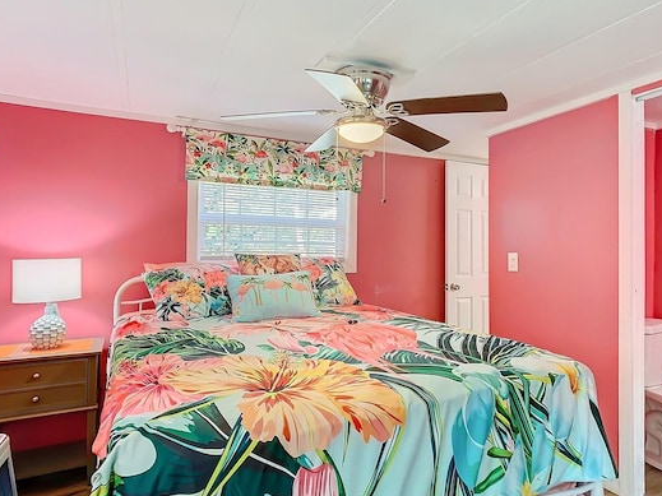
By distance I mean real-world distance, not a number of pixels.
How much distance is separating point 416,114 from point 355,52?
16.0 inches

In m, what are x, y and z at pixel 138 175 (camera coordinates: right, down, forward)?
(-1.31, -0.49, 3.06)

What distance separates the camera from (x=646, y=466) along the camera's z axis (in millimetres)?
2578

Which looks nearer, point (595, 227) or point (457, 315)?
point (595, 227)

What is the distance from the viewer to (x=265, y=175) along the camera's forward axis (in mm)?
3389

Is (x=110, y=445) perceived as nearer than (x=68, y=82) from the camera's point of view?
Yes

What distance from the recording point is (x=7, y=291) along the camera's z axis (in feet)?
9.02

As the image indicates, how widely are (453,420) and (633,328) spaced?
160 cm

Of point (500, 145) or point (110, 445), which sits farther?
point (500, 145)

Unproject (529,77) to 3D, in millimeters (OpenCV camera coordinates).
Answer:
(1070, -915, 2319)

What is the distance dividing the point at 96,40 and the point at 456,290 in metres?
3.16

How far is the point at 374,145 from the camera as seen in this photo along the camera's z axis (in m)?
3.66

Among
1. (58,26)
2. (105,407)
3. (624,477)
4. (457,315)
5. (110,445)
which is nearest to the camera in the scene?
(110,445)

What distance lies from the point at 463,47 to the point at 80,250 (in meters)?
2.56

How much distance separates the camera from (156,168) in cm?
312

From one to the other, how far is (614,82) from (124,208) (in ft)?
10.1

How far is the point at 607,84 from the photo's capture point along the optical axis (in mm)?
2378

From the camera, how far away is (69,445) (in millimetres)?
2725

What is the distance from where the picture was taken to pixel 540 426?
146 cm

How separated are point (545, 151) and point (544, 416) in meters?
2.01

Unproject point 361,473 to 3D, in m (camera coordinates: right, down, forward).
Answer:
(0.08, 0.61, 1.15)

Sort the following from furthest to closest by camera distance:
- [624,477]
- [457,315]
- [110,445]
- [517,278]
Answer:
[457,315], [517,278], [624,477], [110,445]

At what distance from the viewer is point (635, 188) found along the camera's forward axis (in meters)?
2.29
